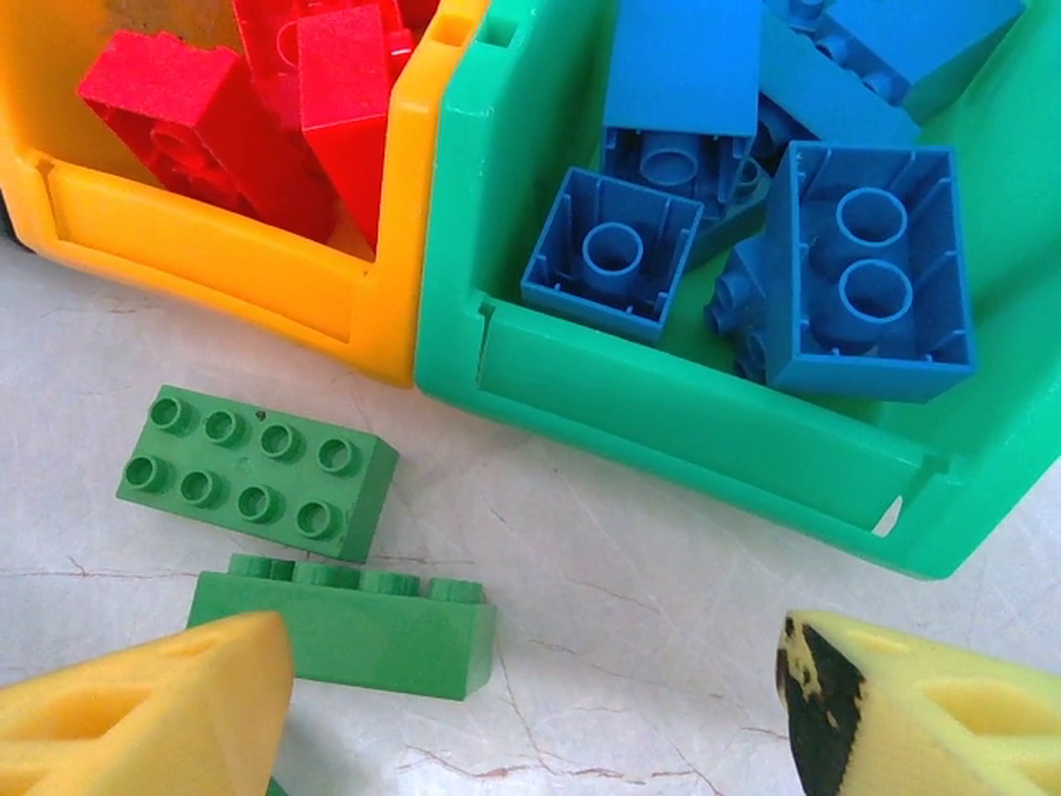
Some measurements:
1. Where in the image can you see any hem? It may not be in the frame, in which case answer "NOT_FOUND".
NOT_FOUND
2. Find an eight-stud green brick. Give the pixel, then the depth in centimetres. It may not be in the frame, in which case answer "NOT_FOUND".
x=257, y=473, 16 centimetres
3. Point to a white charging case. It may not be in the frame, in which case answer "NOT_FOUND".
NOT_FOUND
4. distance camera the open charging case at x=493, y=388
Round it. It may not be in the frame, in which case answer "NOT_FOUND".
NOT_FOUND
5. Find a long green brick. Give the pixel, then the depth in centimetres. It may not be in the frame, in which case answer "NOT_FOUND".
x=340, y=630, 14 centimetres
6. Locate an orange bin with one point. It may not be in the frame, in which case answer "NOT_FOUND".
x=216, y=249
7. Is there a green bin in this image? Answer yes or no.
Yes
